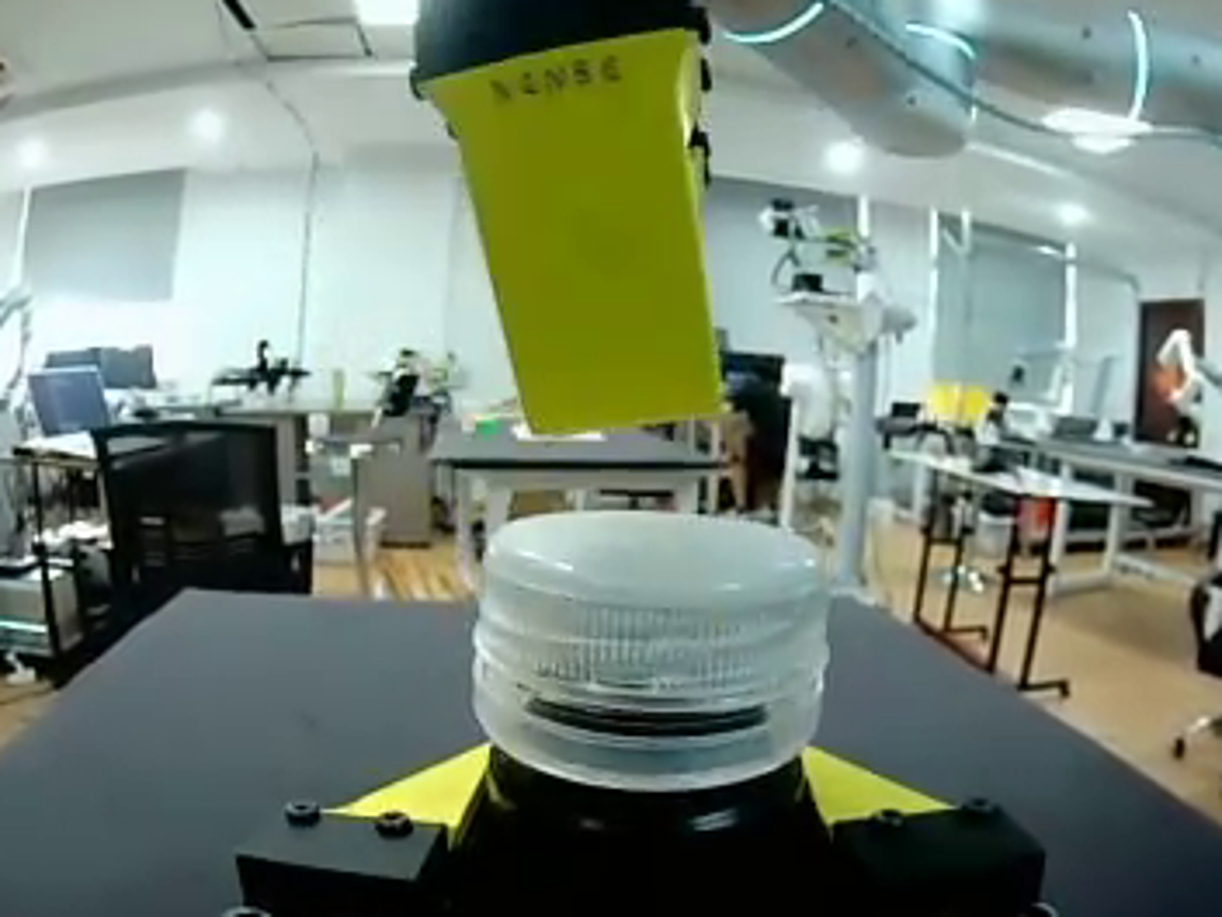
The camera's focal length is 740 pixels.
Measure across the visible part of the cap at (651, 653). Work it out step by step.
Physical size: about 4.1 cm
Edges: (473, 653), (827, 653)
Size in the image = 827 - 473 = 354 px
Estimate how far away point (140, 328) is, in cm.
413.2
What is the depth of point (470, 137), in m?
0.08
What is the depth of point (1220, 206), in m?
3.73
